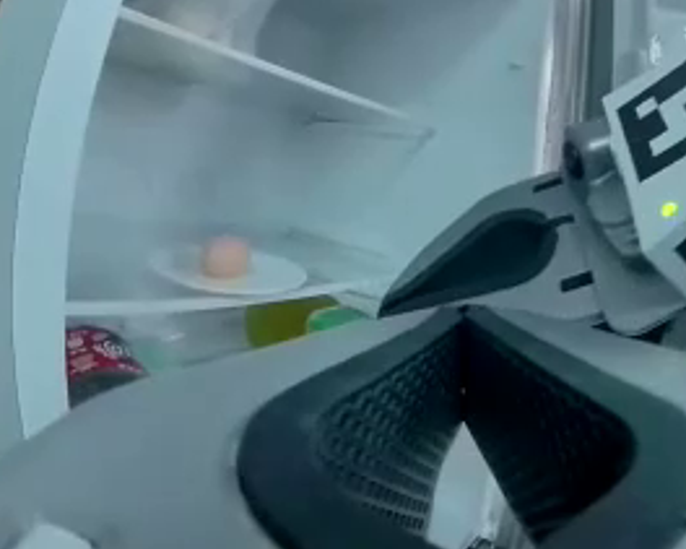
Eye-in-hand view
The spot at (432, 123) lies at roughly 495 mm from the camera.
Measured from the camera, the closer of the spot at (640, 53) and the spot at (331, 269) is the spot at (640, 53).
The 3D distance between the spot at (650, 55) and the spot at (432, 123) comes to 298 mm.
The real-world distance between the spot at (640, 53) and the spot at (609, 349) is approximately 420 mm.
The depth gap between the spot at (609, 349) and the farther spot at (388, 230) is 488 mm.
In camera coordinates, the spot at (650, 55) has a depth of 289 mm.
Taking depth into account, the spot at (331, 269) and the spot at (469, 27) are 385 mm apart.
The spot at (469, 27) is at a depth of 430 mm.
